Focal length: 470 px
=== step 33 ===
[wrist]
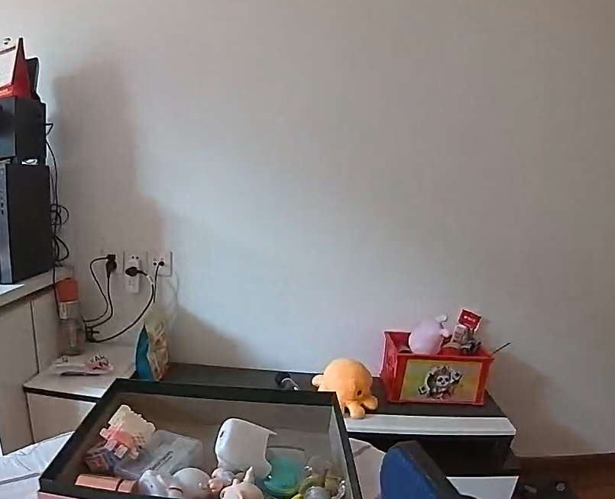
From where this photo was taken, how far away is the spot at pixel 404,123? 4.9 feet
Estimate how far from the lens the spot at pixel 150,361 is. 4.4 feet
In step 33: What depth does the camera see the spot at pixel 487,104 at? 4.9 feet
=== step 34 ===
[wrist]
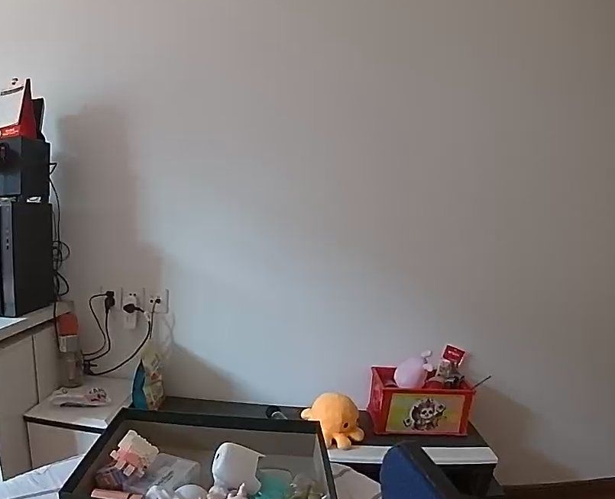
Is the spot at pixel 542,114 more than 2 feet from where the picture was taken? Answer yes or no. Yes
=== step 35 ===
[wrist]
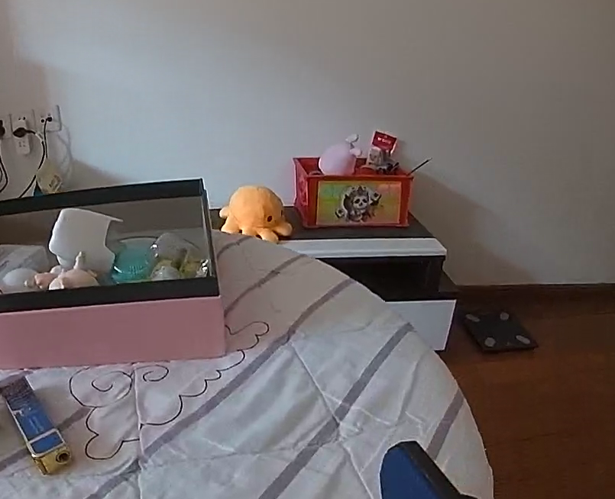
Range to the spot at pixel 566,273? 6.2 feet
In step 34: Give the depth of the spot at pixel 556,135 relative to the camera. 5.3 feet
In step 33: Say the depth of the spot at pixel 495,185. 5.0 feet
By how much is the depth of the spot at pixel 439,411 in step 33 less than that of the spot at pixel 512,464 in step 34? 1.1 feet
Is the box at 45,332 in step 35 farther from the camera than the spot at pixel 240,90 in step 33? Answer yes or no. No
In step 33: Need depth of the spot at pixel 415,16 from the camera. 4.8 feet
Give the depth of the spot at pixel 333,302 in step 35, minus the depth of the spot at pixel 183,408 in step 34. -3.6 feet
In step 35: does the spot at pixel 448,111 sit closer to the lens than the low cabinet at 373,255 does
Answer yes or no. No
